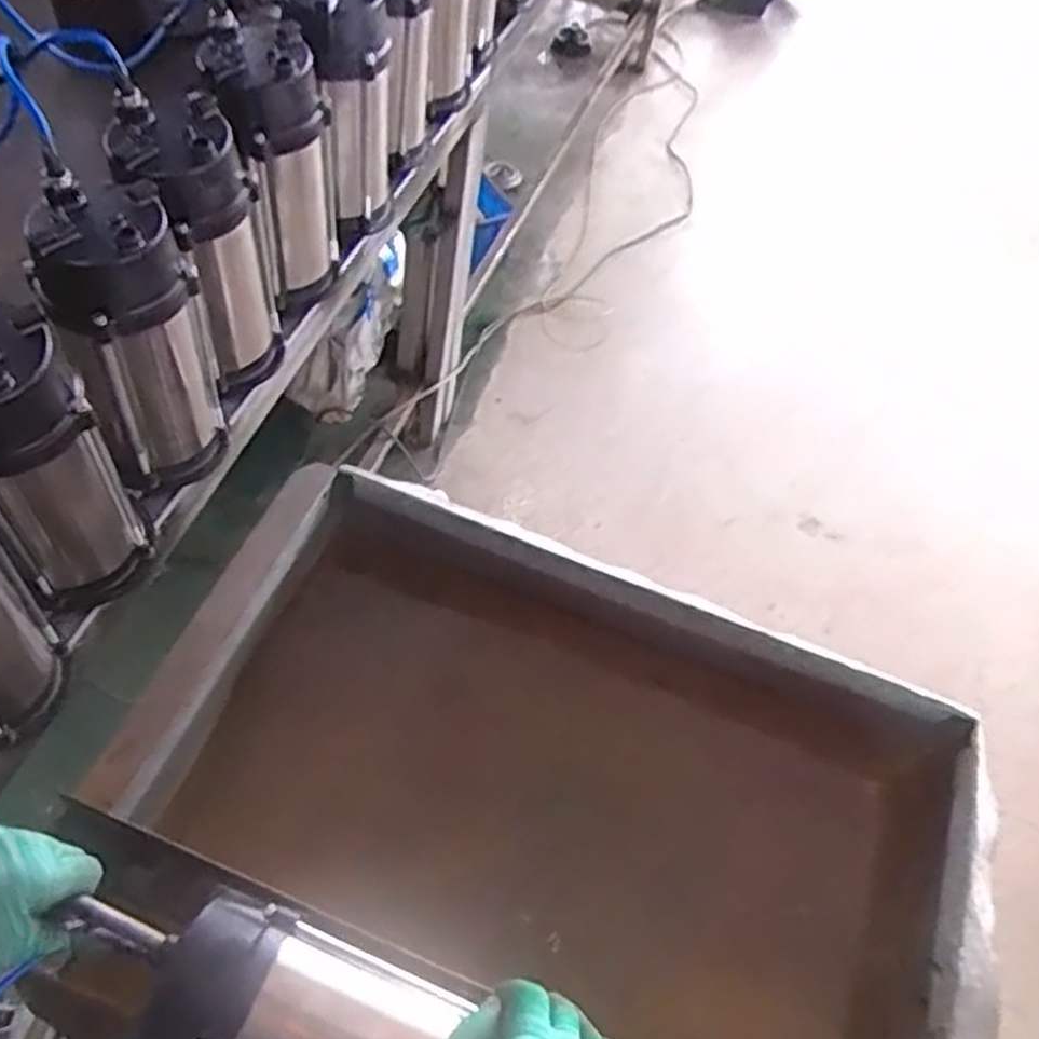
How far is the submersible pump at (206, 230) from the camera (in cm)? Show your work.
Opposite edges: (124, 84), (274, 368)
Real size ≈ 32.3 cm
Size in pixels = √((274 − 124)² + (368 − 84)²) = 321 px
Focal length ≈ 850 px
Distance = focal length × real size ÷ size in pixels = 850 × 32.3 ÷ 321 = 85.5 cm
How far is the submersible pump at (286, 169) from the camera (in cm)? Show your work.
Opposite edges: (226, 10), (323, 293)
Real size ≈ 32.9 cm
Size in pixels = √((323 − 226)² + (293 − 10)²) = 299 px
Distance = focal length × real size ÷ size in pixels = 850 × 32.9 ÷ 299 = 93.5 cm
